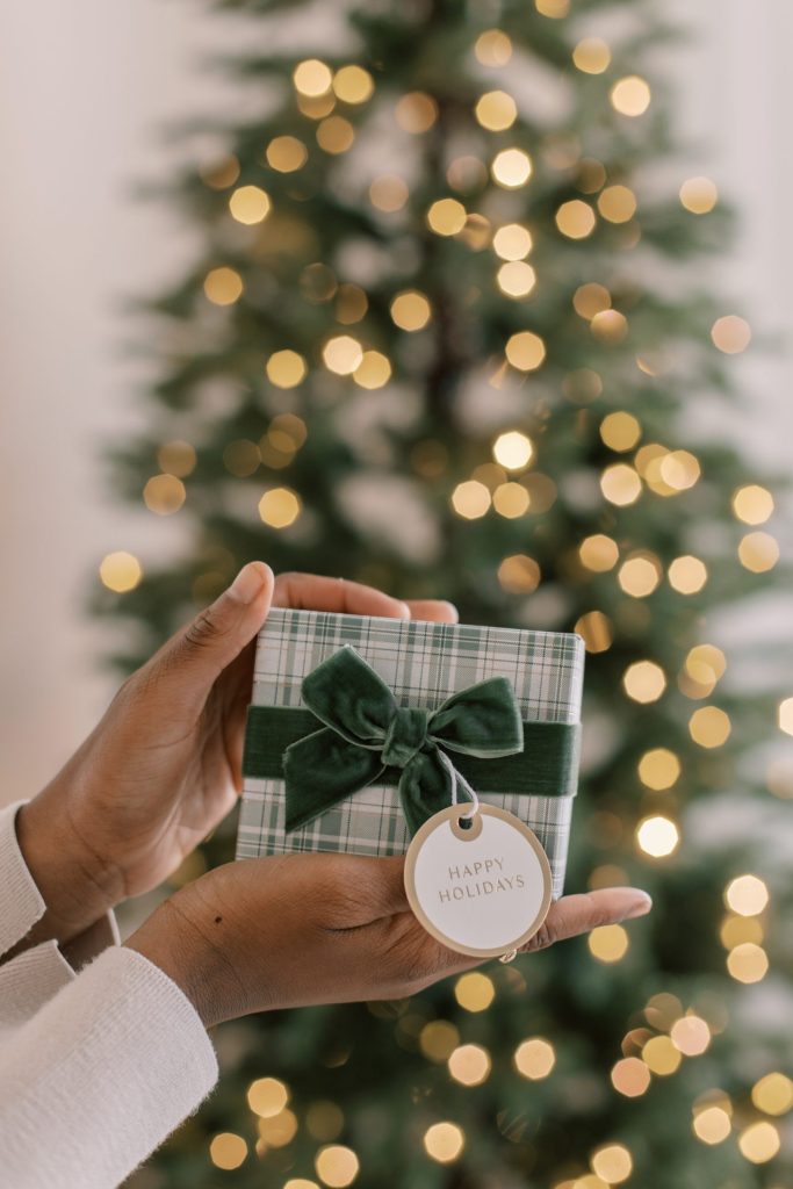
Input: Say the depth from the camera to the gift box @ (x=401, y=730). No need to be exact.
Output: 53 cm or so.
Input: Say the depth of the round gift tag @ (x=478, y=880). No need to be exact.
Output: 52 cm or so.
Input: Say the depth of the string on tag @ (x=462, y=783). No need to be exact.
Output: 53 cm or so.
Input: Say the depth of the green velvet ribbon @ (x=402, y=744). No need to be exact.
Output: 53 cm or so.
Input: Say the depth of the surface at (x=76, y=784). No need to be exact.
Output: 58 cm or so.
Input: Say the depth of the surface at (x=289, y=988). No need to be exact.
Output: 53 cm or so.
